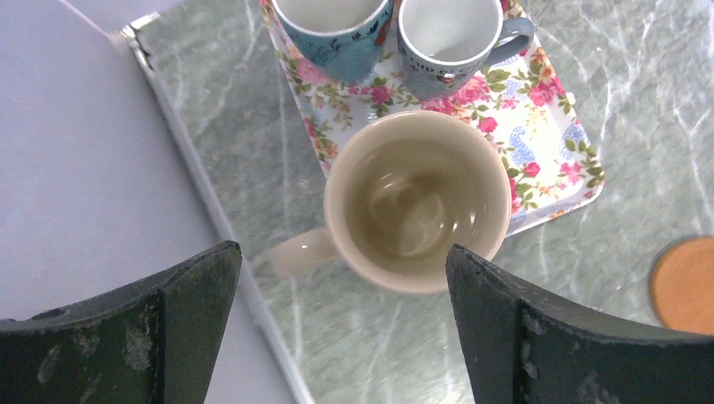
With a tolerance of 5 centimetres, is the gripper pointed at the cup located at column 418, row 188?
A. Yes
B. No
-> B
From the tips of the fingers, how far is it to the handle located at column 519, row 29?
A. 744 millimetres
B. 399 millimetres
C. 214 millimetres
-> C
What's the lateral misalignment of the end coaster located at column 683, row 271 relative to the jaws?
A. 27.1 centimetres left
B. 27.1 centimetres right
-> B
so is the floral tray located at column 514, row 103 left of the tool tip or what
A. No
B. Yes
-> A
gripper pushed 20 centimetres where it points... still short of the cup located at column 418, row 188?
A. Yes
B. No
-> B
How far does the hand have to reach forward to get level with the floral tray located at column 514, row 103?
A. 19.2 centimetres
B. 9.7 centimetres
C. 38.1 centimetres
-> A
